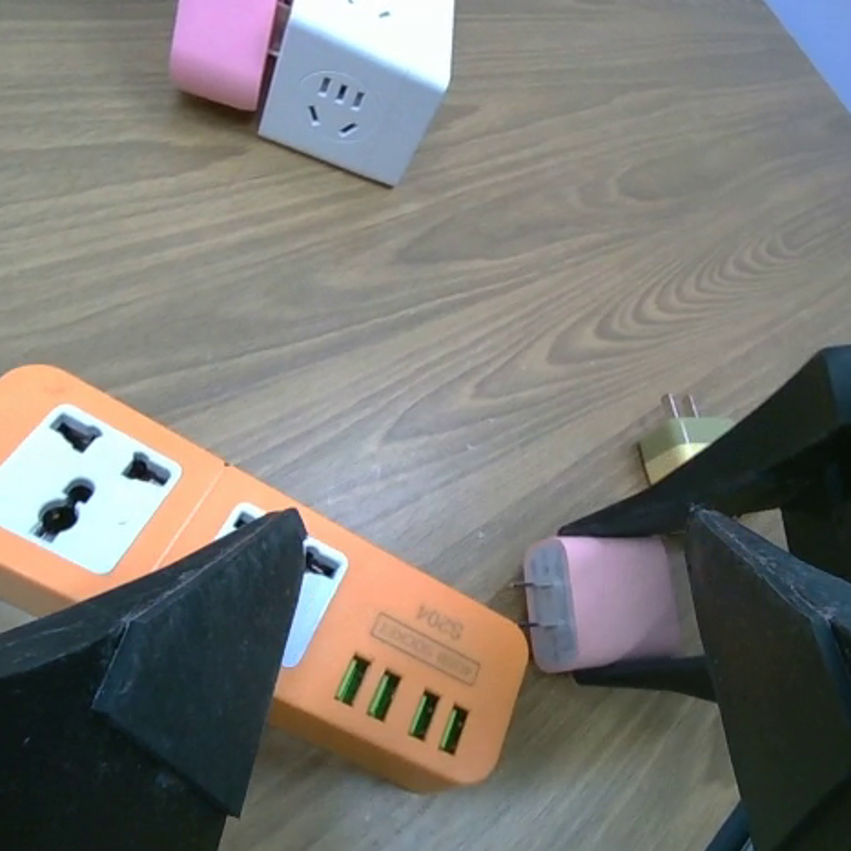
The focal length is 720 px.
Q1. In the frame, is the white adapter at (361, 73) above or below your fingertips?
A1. above

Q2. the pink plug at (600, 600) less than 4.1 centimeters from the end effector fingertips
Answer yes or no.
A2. no

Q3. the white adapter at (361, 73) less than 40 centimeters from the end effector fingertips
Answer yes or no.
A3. yes

